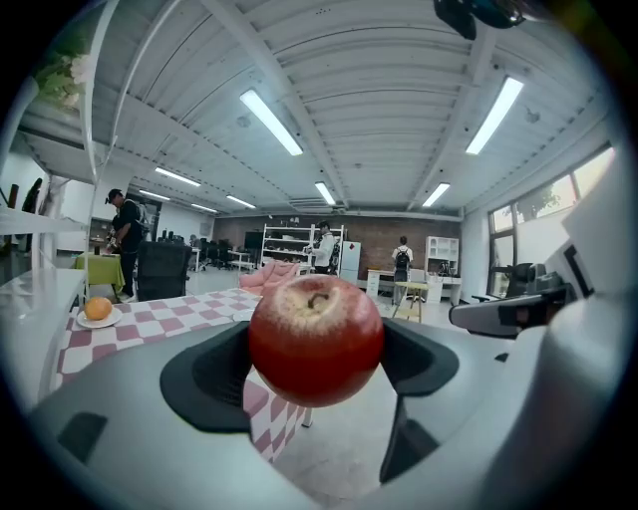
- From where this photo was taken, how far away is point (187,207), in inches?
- Its depth is about 187.4 in.
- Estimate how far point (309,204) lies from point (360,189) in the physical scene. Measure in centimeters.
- Just about 186.4 cm.
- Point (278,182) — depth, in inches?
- It's roughly 153.5 in from the lens.
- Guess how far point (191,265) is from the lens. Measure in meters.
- The camera is 4.090 m from point (191,265).
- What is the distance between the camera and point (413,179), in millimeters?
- Approximately 2971 mm.
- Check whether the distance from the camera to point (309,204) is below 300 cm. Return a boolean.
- False
